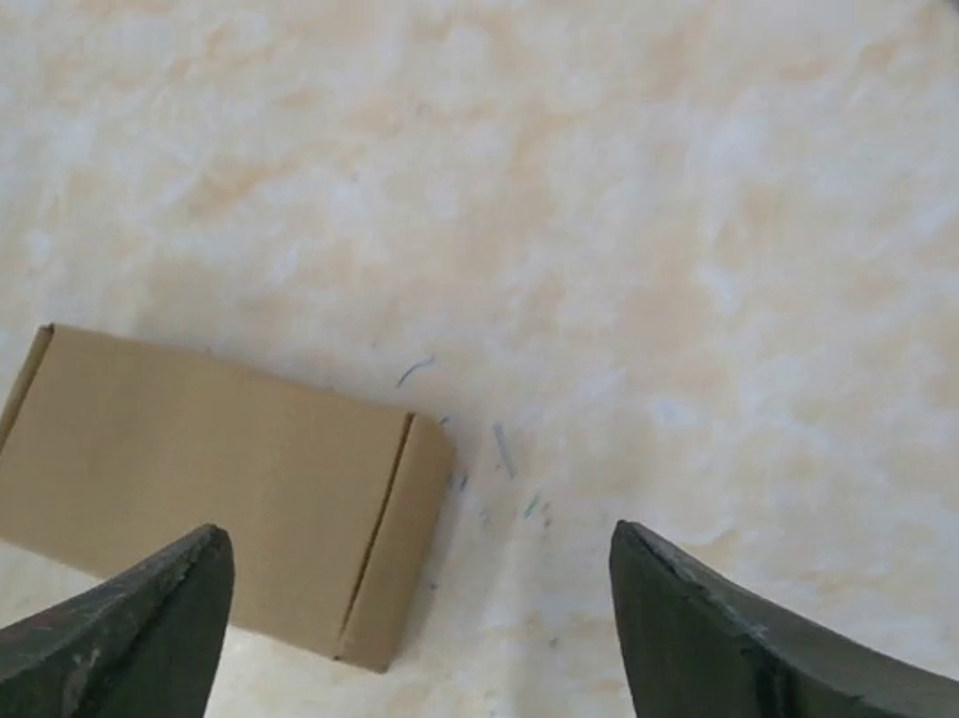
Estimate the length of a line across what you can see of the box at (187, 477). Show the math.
True span ≈ 18.9 cm
Endpoints: (1, 420), (426, 552)
Span in the image = √((426 − 1)² + (552 − 420)²) = 445 px
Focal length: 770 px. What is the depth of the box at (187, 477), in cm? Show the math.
Depth = focal length × true span ÷ span in the image = 770 × 18.9 ÷ 445 = 32.7 cm
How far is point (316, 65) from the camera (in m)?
0.400
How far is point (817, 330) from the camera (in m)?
0.298
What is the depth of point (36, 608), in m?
0.355
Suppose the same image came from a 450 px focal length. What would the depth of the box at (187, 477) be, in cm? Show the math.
Depth = focal length × true span ÷ span in the image = 450 × 18.9 ÷ 445 = 19.1 cm
